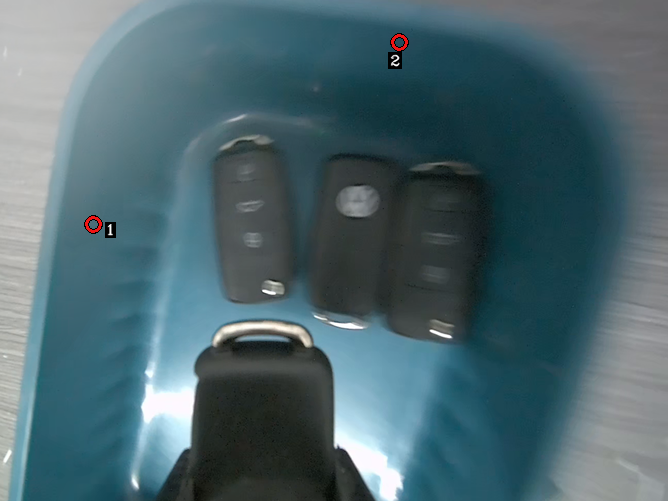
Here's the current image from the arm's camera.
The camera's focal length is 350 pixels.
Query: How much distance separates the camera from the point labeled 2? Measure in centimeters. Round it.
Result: 10 centimetres
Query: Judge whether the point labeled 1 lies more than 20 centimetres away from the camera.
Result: No
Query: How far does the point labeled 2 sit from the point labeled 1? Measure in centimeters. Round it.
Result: 11 centimetres
